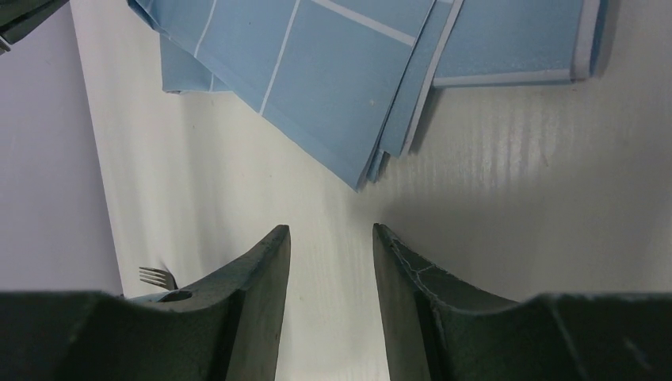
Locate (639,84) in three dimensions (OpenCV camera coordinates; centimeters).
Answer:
(7.5, -2.6, 8.3)

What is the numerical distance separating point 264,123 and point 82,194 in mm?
590

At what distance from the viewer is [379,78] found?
0.433ft

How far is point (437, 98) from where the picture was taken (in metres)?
0.123

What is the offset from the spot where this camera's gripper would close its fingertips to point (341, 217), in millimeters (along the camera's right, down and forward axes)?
(5, -4, 21)

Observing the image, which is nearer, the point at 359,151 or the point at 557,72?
the point at 557,72

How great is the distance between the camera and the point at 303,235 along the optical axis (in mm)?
195

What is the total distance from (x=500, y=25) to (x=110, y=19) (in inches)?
18.75

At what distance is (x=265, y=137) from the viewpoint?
0.209m

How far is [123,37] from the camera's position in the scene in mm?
387

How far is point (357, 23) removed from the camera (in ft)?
0.447

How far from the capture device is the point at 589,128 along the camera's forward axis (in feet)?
0.301

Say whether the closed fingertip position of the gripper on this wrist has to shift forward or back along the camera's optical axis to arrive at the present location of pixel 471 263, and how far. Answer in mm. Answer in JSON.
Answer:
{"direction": "back", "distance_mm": 27}

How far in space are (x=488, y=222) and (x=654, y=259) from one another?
42mm

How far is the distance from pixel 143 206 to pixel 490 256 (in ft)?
1.449

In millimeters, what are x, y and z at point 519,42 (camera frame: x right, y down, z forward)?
(53, -43, 97)

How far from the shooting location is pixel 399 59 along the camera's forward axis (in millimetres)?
124

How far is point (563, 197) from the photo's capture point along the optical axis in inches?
3.89

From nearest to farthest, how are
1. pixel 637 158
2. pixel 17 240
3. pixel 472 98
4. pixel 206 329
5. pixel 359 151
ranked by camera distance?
pixel 206 329 → pixel 637 158 → pixel 472 98 → pixel 359 151 → pixel 17 240

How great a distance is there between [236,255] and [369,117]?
0.567 ft

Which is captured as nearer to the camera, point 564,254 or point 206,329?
point 206,329

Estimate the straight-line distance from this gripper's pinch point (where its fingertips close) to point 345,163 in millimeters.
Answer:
31

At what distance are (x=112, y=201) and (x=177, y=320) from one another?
0.643 m

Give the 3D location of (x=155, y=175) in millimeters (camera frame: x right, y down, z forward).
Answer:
(-198, -18, 379)

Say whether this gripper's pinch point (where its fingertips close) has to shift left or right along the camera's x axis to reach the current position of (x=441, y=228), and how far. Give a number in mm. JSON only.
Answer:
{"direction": "right", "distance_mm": 42}

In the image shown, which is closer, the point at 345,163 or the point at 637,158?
the point at 637,158

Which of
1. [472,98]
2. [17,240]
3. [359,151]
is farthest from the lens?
[17,240]
